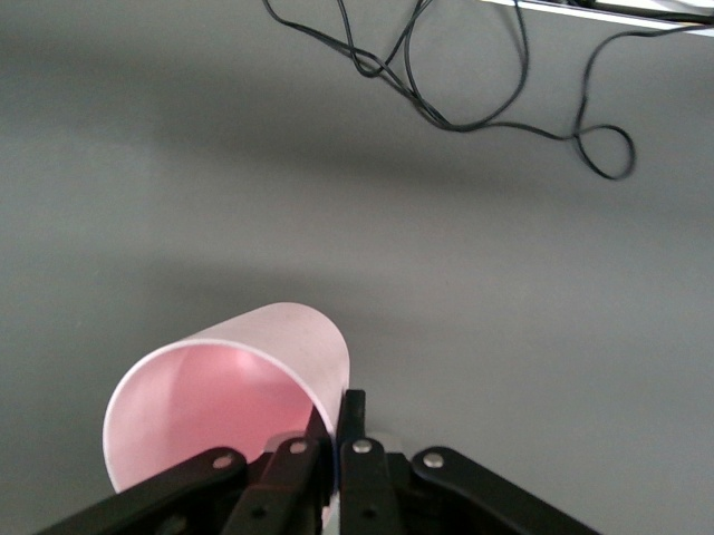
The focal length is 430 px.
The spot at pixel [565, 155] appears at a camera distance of 18.1 in.
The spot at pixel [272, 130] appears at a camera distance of 18.1 in.
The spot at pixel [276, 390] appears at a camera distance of 8.7 in.
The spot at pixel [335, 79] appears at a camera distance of 17.8 in.
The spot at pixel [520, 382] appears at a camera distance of 19.5 in.
